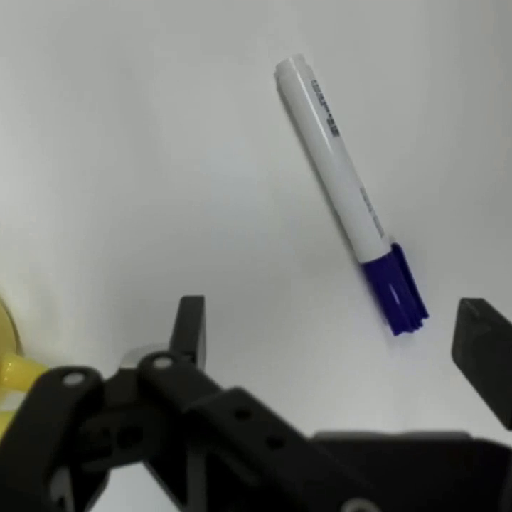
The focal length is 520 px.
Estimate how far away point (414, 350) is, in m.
0.250
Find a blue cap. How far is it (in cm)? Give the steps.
Position in the image: (387, 271)
Opposite edges: (381, 257), (413, 330)
Apparent size = √((413 − 381)² + (330 − 257)²) = 80 px
True size ≈ 3.7 cm
Distance = focal length × true size ÷ apparent size = 520 × 3.7 ÷ 80 = 24.1 cm
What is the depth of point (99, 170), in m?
0.247
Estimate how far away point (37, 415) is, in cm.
9.9
